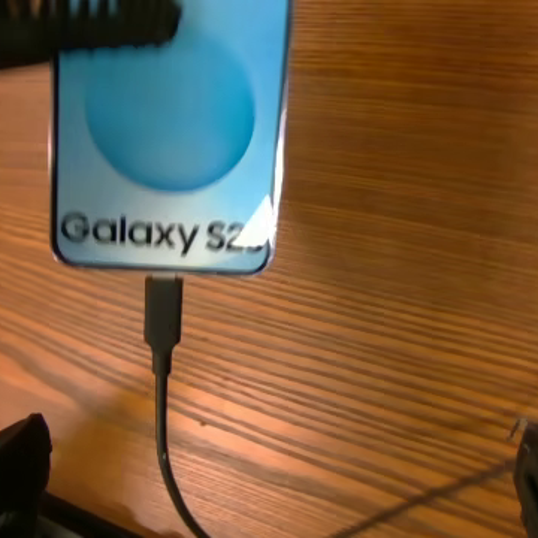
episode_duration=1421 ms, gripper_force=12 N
How much farther forward along the approach axis is the phone at [169, 135] than the fingertips (inches)? Use a full sentence.
Answer: The approach depth from the fingertips to the phone at [169, 135] is about 3.1 inches.
Where is the phone at [169, 135] vertically relative to where my hand is pointing, in the wrist camera image (inches)? Use a full sentence.
Answer: For the arm to point straight at the phone at [169, 135], its up/down shift in the gripper's own frame is 1.8 inches up.
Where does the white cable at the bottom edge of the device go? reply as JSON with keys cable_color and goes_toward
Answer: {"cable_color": "black", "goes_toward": "bottom edge of the photo"}
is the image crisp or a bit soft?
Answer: It's a bit soft and blurry overall.
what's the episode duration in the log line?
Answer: The episode duration is 1421 ms.
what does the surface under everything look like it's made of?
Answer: It looks like wood, with visible grain lines.
